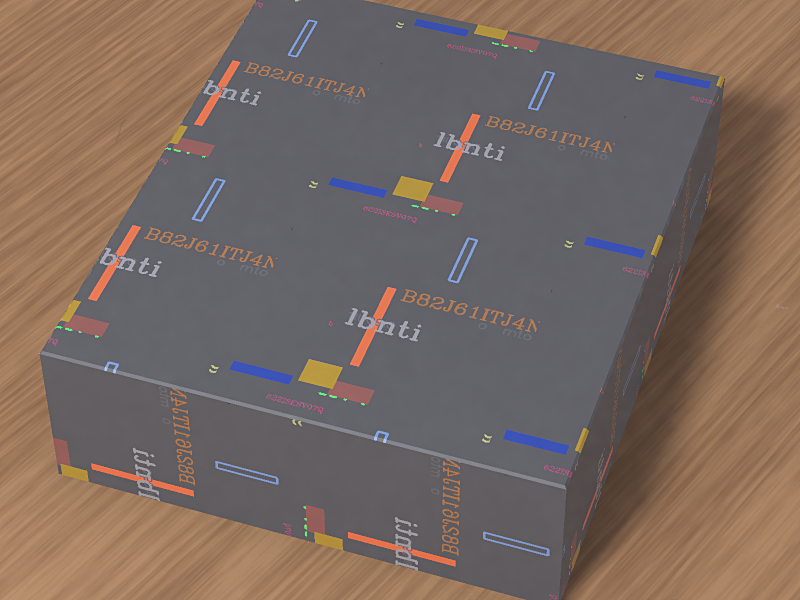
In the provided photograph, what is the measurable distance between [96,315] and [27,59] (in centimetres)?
21.1

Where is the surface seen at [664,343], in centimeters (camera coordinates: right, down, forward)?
(9.1, 1.5, 83.7)

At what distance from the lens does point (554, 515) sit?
0.726 metres

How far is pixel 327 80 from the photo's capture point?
2.771 ft

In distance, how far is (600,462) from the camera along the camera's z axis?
771mm

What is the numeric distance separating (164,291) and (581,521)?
0.151 m

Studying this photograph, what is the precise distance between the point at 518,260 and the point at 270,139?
0.101m

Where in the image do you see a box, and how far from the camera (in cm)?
[392, 289], 77.3 cm

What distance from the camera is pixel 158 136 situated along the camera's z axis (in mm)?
913

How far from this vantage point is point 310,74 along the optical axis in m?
0.847

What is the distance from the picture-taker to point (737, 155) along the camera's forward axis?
0.904 metres

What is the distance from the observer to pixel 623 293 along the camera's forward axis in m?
0.771

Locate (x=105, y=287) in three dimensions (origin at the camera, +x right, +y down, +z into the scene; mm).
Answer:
(-94, -4, 774)

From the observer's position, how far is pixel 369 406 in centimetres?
73.8

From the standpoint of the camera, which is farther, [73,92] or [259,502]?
[73,92]

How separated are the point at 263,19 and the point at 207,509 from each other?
0.189m

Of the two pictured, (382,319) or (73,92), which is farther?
(73,92)

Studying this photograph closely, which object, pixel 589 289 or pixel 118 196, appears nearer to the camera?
pixel 589 289
